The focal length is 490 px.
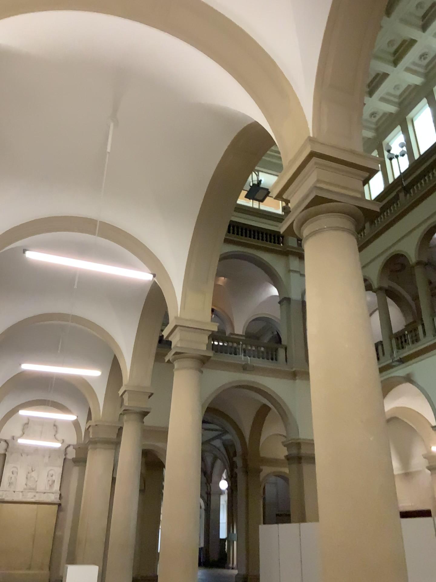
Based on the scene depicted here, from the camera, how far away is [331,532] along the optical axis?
10.3ft

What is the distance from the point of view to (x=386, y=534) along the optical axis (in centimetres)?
304

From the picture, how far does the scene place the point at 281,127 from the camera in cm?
459

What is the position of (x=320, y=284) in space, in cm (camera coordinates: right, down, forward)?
(82, -4, 396)

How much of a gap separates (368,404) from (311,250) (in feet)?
4.57

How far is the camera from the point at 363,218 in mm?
4391

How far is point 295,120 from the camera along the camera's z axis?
4.59 metres

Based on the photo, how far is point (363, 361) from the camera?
3627 millimetres

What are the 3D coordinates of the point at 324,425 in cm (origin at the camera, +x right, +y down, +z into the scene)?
(75, 96, 344)

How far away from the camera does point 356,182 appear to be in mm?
4395

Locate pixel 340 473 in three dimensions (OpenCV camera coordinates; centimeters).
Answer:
(82, 123, 326)

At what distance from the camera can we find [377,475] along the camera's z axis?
10.6 feet

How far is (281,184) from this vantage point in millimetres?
4559

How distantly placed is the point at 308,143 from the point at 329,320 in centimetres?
173
